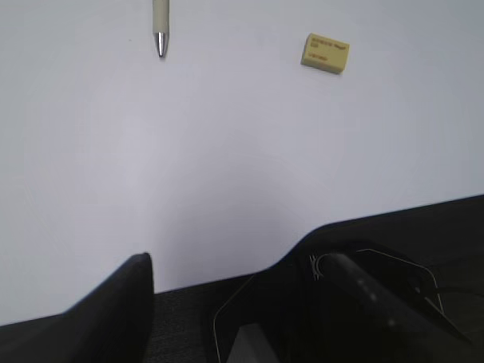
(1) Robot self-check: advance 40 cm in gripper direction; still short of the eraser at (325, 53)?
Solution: nope
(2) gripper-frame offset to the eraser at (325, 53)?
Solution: right 6.9 cm, up 5.3 cm, forward 21.1 cm
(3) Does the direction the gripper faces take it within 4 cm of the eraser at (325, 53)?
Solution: nope
